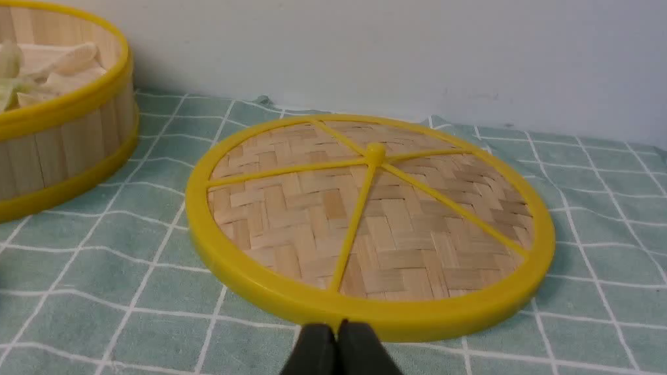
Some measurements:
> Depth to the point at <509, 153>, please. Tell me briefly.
53.8 centimeters, roughly.
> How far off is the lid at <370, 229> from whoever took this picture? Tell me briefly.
Close to 36.8 centimeters.
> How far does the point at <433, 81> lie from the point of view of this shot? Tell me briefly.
Estimated at 56.3 centimeters.
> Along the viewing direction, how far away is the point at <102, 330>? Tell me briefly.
Estimated at 31.5 centimeters.
